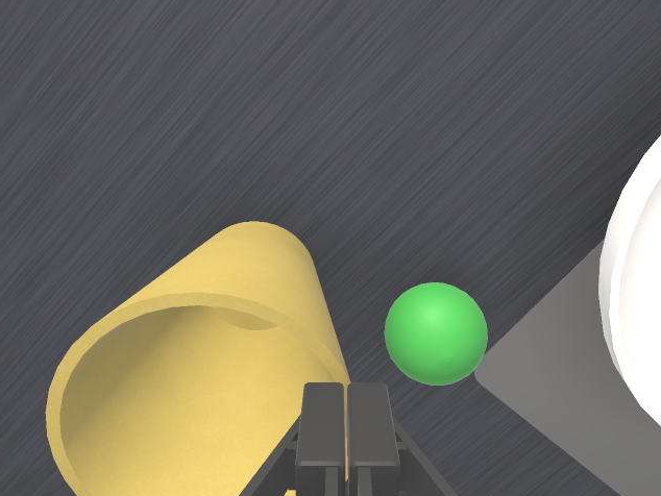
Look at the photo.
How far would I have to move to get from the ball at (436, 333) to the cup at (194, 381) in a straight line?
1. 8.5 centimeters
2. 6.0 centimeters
1
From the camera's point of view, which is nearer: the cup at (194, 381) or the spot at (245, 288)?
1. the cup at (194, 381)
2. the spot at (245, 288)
2
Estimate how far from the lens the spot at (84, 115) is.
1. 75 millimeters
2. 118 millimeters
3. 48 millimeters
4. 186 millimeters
4
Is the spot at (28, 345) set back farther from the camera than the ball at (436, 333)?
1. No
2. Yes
2
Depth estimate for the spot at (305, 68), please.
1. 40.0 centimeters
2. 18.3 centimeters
2
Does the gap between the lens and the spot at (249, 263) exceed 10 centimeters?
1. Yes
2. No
1
